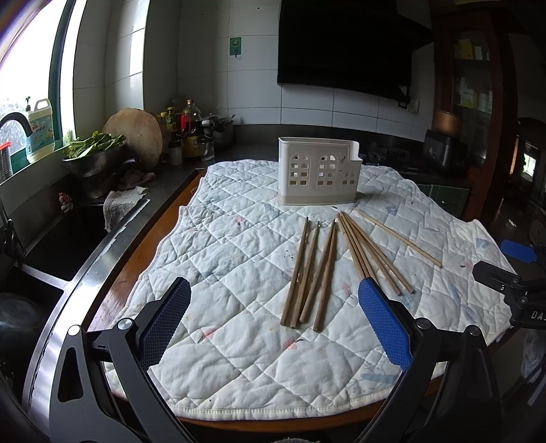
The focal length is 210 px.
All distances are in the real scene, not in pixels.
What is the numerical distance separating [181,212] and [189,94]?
1.055 meters

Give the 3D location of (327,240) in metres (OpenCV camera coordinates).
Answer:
(0.088, 0.033, 0.350)

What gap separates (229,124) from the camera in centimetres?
103.0

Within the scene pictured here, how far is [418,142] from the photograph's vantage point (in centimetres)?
123.1

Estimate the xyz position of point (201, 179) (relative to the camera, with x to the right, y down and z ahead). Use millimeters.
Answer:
(-218, -122, 587)

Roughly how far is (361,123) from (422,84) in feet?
2.150

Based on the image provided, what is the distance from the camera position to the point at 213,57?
0.948 metres

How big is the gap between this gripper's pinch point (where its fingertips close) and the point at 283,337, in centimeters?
11.7

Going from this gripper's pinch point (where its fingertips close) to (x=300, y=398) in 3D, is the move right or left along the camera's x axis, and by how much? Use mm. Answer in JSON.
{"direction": "right", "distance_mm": 23}

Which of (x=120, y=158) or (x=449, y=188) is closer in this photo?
(x=120, y=158)

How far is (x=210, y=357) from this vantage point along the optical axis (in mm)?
176

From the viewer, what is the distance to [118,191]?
58.5cm

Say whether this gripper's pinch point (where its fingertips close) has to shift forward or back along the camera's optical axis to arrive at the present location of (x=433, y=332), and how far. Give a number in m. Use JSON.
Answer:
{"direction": "back", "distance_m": 0.076}

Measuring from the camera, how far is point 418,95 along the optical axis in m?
1.054

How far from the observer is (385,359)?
16.7 cm

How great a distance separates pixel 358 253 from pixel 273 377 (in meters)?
0.226

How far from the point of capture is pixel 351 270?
0.950 ft

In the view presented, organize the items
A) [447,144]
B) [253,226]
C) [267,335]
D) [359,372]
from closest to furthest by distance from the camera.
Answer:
[359,372], [267,335], [253,226], [447,144]

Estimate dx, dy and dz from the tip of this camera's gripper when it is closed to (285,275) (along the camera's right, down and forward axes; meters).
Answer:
(0.015, 0.042, 0.155)

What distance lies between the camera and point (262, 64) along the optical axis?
0.997 meters

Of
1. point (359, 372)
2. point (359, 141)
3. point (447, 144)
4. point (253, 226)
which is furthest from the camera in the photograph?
point (359, 141)

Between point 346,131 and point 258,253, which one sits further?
point 346,131

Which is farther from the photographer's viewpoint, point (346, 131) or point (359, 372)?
point (346, 131)

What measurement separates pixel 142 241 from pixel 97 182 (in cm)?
45.7

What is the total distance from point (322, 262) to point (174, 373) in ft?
0.801

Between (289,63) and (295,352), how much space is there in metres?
1.268

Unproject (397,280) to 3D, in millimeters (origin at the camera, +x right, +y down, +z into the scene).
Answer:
(181, 89, 267)
